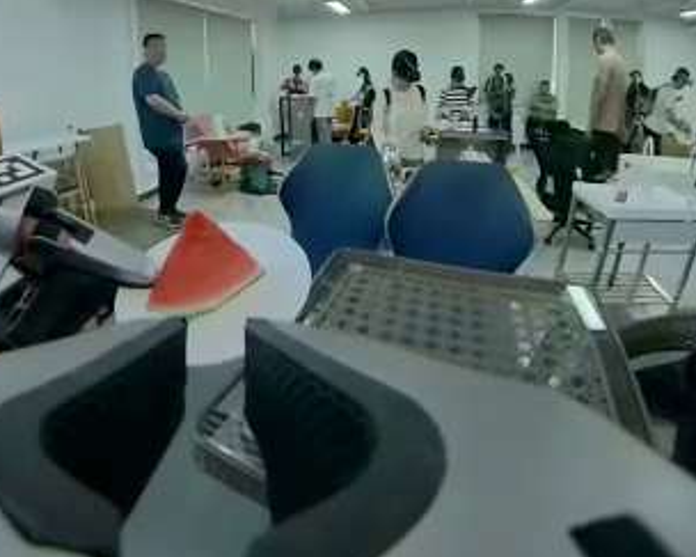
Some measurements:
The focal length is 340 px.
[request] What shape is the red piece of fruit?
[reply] It is a triangular wedge.
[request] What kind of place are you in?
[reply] You are in a large indoor room with tables, chairs and several people.
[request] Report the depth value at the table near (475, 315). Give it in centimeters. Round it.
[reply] Approx. 73 centimeters.
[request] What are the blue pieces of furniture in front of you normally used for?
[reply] They are chairs, which are used for sitting on.
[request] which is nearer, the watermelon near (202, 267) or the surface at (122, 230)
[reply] The watermelon near (202, 267).
